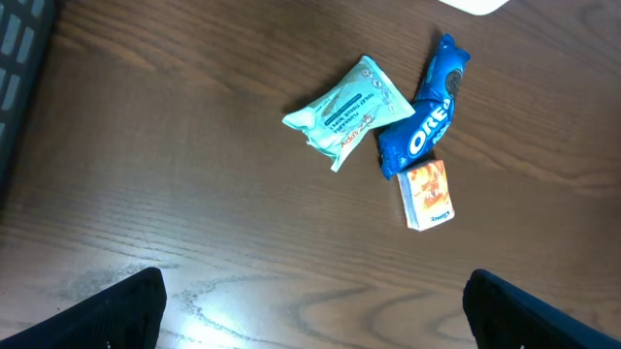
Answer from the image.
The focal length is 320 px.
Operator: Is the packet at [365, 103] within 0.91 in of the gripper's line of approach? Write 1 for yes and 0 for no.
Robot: 0
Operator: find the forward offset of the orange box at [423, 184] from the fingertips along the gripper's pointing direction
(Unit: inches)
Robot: I'd say 10 in.
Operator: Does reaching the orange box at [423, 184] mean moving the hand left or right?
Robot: That's right.
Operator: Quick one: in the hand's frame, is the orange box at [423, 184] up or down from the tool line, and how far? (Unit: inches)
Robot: The gripper should go 4 in down.
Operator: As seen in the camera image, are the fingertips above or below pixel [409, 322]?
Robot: The fingertips appear above pixel [409, 322] in the camera image.
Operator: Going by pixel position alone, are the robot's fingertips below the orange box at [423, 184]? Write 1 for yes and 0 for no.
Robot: 1.
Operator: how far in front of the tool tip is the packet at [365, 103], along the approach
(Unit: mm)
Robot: 249 mm in the pointing direction.
